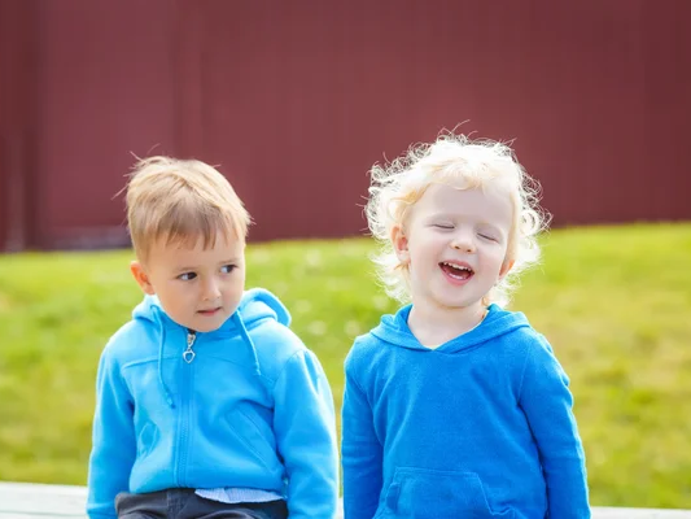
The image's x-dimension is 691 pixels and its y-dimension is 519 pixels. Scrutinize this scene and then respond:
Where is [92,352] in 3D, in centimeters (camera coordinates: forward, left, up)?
(570, 146, -54)

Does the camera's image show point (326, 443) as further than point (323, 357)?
No

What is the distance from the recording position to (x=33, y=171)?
1019cm

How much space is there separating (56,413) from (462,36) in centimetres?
602

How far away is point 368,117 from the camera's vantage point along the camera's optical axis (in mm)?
9812

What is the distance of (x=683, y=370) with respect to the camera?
5244mm

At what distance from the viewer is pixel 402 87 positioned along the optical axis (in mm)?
9756

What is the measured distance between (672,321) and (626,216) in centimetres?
402

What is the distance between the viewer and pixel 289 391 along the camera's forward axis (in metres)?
2.67

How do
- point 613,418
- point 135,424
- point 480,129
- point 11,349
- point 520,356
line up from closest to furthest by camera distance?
point 520,356
point 135,424
point 613,418
point 11,349
point 480,129

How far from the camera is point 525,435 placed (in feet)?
7.74

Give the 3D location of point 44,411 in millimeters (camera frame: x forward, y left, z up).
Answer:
(5220, 1590, -805)

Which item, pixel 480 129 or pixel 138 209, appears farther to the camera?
pixel 480 129

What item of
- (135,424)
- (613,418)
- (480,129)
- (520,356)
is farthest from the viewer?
(480,129)

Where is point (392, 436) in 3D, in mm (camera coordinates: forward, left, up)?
(2451, -116, -440)

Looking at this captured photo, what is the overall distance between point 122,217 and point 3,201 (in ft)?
4.18

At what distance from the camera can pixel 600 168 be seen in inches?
376

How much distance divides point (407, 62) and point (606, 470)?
608cm

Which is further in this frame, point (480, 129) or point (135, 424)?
point (480, 129)

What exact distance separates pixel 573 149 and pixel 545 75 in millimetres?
780

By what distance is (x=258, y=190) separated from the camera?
32.9 feet

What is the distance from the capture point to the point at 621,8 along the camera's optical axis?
952 cm

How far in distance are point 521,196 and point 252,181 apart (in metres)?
7.65
